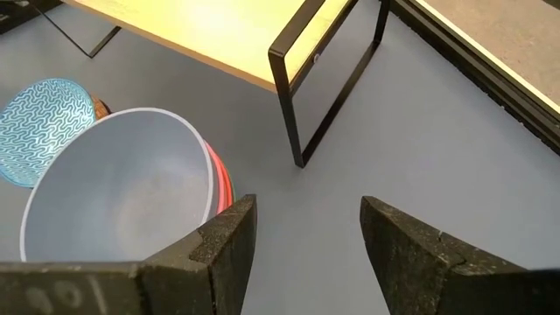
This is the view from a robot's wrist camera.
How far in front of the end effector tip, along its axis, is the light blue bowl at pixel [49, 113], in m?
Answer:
The approach-axis offset between the TCP and the light blue bowl at pixel [49, 113] is 0.196 m.
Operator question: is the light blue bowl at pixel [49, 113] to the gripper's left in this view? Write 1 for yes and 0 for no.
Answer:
1
